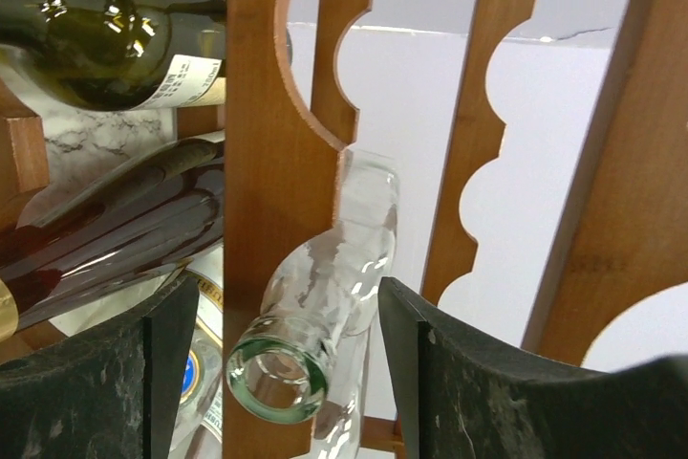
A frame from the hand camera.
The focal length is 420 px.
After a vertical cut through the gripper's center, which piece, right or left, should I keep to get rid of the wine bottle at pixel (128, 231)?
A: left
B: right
B
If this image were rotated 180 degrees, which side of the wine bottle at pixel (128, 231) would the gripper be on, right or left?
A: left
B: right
A
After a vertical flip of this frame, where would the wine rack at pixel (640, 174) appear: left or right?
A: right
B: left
A
